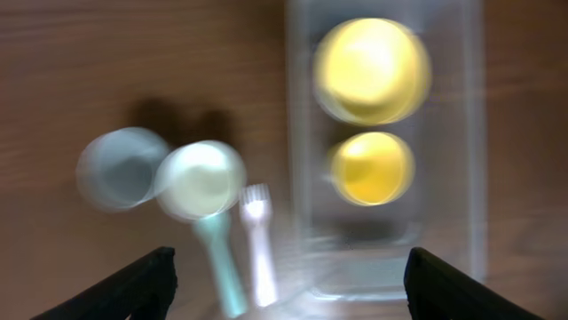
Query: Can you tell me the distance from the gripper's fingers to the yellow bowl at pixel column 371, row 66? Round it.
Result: Roughly 31 centimeters.
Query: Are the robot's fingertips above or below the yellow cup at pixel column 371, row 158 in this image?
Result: Below.
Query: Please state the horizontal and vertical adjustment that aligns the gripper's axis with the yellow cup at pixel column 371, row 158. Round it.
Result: Right by 10 centimeters / down by 7 centimeters.
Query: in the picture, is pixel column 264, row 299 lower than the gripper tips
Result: Yes.
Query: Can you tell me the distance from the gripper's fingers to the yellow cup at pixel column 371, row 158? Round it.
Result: Roughly 26 centimeters.
